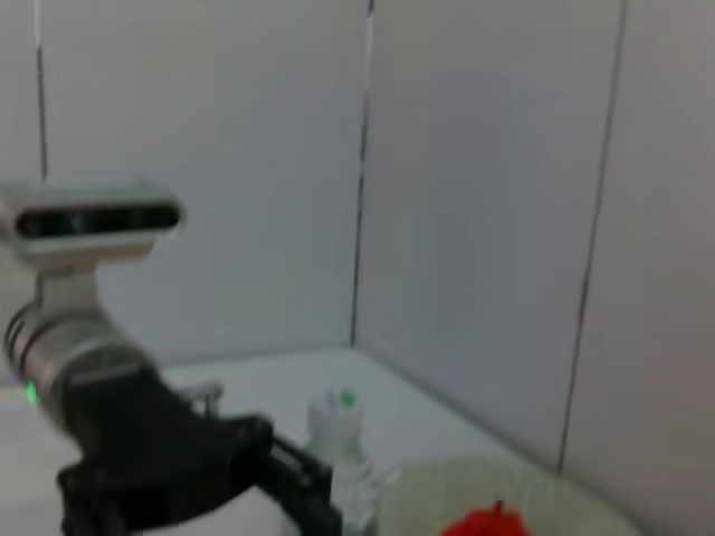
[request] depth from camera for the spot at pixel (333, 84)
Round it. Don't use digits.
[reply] Ninety centimetres
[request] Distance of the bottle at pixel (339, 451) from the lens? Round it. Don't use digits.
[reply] Forty centimetres
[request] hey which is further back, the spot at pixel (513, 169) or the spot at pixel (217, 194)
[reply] The spot at pixel (217, 194)
